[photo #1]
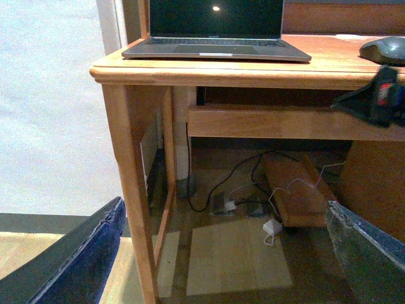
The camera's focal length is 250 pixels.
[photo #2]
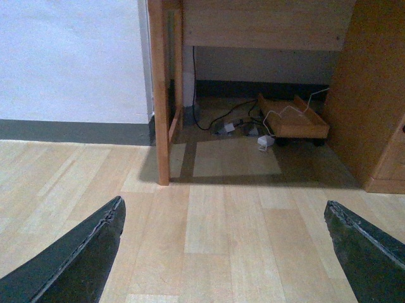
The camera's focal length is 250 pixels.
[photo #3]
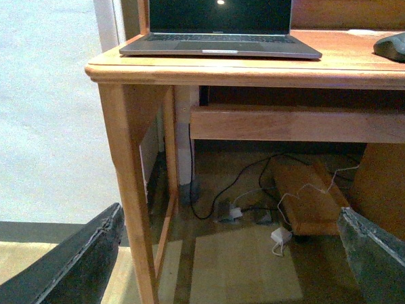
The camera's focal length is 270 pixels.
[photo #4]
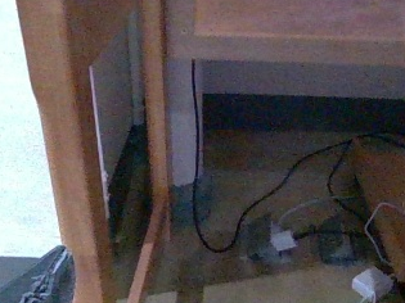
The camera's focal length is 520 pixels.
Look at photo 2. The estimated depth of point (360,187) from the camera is 0.953 m.
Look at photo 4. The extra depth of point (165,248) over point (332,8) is 0.786 m.
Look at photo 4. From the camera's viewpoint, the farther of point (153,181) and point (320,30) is point (153,181).
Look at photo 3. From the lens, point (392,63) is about 0.392 m away.
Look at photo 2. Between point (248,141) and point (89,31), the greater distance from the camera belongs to point (248,141).
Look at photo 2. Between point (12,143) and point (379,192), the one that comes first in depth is point (379,192).
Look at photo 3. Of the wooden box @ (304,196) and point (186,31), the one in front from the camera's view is point (186,31).
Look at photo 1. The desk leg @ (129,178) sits 0.485 m from the camera.
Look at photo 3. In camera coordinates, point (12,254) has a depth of 0.961 m.
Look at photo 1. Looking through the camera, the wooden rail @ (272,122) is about 0.386 m away.
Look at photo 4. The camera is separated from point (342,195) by 1.307 m.
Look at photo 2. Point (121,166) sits 1.041 m from the camera.
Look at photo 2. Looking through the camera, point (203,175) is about 0.992 m away.
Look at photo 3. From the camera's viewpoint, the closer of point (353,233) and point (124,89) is point (353,233).
